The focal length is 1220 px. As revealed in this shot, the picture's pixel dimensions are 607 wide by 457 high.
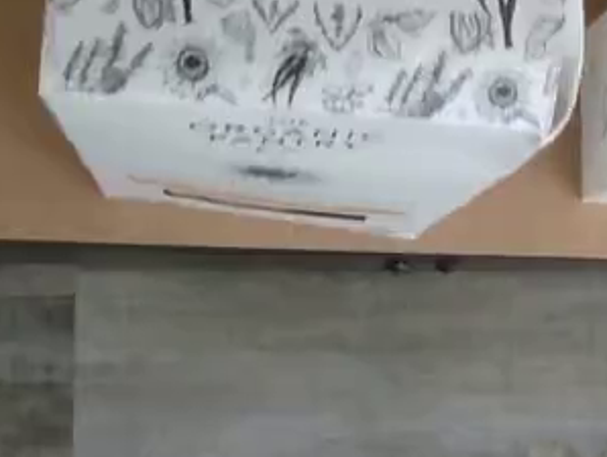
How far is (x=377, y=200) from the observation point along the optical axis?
0.380 m

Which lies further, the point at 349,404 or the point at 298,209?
the point at 349,404

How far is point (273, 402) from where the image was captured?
527mm

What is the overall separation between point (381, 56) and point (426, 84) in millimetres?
12

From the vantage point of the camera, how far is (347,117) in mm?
288

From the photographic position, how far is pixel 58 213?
1.505 feet

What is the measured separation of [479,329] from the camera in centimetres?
53.7

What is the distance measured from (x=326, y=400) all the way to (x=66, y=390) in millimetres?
113

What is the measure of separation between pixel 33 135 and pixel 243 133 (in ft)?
0.586

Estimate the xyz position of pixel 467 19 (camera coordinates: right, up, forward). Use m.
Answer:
(0.036, 0.046, 0.282)

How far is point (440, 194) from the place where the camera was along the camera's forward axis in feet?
1.210

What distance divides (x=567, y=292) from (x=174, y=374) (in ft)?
0.568

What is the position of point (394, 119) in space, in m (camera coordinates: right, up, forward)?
(0.021, 0.025, 0.288)

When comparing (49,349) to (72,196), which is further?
(49,349)

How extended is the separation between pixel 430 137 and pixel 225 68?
2.12 inches

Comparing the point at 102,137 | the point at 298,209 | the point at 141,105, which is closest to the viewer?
the point at 141,105

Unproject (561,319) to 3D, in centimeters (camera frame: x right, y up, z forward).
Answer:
(11.0, -3.9, 54.0)

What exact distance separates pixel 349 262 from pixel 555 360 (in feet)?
0.318

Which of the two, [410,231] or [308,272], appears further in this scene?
[308,272]

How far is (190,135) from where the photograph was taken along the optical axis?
1.019 feet

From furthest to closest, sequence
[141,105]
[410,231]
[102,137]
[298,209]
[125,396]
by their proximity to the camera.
[125,396] > [410,231] > [298,209] > [102,137] > [141,105]

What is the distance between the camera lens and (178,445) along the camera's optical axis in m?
0.522

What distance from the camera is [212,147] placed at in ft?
1.054
